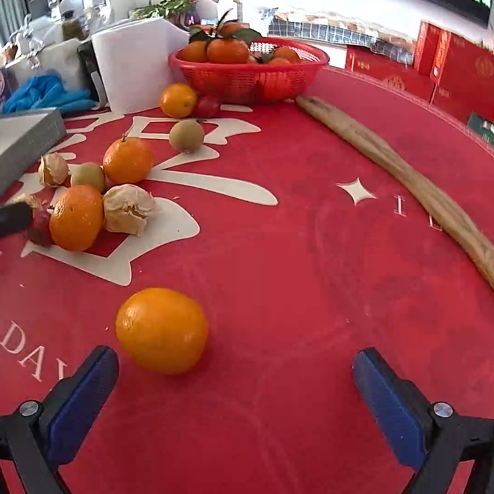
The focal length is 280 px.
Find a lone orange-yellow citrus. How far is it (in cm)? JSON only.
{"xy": [162, 329], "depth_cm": 9.3}
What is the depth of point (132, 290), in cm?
13.6
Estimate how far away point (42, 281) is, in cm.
14.0
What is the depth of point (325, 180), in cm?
17.7
